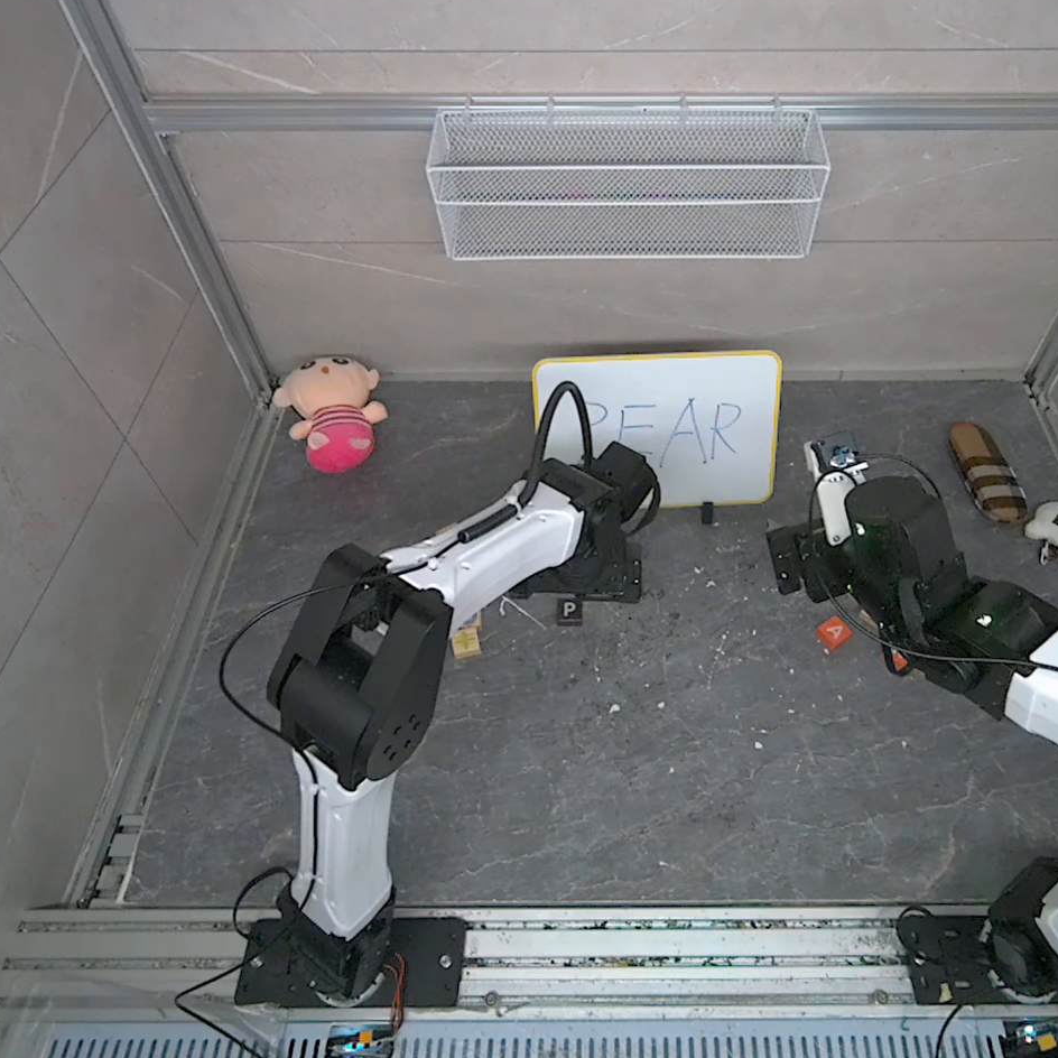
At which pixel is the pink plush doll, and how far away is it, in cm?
(331, 398), 112.0 cm
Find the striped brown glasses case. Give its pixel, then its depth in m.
(990, 481), 1.079 m
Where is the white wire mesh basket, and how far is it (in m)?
(490, 201), 0.956 m
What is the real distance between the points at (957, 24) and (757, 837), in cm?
88.1
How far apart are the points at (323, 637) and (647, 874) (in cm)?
46.5
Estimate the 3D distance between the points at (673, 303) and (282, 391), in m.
0.561
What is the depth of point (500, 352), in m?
1.244
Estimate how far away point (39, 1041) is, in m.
0.721
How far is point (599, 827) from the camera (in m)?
0.834
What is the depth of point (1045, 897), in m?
0.653
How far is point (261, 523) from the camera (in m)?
1.075
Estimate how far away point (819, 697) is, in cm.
92.4
